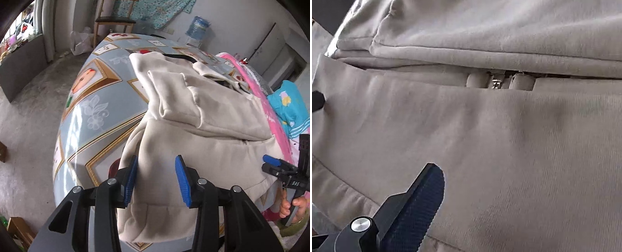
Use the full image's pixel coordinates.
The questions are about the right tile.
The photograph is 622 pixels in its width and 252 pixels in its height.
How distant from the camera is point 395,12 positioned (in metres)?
0.24

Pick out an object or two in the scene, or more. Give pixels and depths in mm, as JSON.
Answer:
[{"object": "jacket", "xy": [603, 13], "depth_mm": 135}]

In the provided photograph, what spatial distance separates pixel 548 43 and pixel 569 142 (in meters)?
0.06

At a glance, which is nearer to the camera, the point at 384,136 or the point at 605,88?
the point at 605,88

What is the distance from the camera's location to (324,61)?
27.5 cm

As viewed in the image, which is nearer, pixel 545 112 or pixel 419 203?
pixel 419 203

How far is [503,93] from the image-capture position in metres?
0.15

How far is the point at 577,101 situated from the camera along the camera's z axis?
0.423 feet

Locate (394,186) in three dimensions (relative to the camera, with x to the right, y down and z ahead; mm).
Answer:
(-46, 38, 168)

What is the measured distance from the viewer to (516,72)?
0.16 meters

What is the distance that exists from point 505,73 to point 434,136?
57mm

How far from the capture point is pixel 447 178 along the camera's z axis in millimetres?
151

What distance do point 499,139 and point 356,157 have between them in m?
0.12

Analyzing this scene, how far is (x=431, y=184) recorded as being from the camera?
113 mm

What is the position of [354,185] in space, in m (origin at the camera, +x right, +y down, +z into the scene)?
(-0.083, 0.043, 0.187)

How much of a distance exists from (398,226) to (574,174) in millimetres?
79

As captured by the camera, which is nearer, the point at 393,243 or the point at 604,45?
the point at 393,243

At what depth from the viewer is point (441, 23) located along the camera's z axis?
21.1 cm
